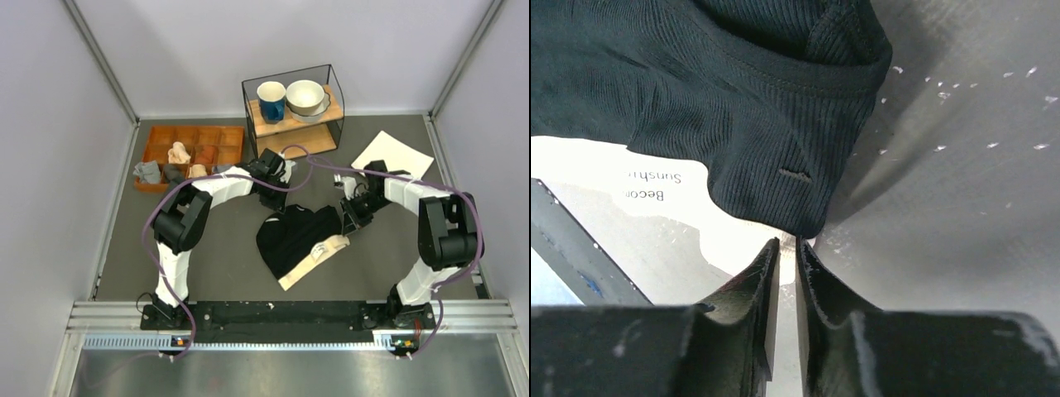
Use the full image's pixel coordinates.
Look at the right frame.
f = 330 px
The sideways correction needed to align the end effector with the underwear located at x=696, y=91 is 0.042m to the left.
The underwear located at x=696, y=91 sits 0.151m from the camera.
